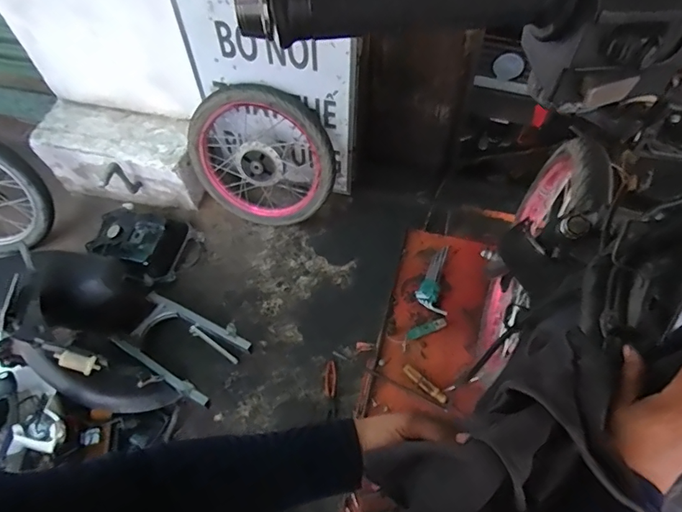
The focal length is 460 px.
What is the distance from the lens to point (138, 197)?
1.836 meters

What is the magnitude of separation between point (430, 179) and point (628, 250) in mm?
1616

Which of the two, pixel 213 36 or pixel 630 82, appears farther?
pixel 213 36

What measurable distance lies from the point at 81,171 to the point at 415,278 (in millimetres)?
1348

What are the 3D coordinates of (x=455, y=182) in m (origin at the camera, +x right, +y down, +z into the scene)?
(0.479, -0.305, 1.909)

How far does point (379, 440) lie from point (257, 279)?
132.3 centimetres

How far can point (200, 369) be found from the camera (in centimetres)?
153.9

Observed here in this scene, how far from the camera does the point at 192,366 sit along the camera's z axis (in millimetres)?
1548

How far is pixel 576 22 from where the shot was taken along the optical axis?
18.0 centimetres

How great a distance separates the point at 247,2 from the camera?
0.178 m

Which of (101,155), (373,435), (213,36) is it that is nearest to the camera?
(373,435)

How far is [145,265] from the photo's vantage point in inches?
64.12

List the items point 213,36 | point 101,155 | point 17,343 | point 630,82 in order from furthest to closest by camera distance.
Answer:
1. point 101,155
2. point 213,36
3. point 17,343
4. point 630,82

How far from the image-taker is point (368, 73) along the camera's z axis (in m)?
1.601

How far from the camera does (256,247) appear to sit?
1773 millimetres

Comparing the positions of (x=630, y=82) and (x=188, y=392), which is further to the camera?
(x=188, y=392)

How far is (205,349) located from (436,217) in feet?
3.331

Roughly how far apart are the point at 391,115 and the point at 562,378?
151.0 cm

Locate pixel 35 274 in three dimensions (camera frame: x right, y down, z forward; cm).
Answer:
(-95.2, 5.9, 142.3)

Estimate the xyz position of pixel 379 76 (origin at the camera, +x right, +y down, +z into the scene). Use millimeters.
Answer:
(135, -634, 1612)

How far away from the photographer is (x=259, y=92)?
1.450m

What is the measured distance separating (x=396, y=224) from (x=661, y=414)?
1.518 m
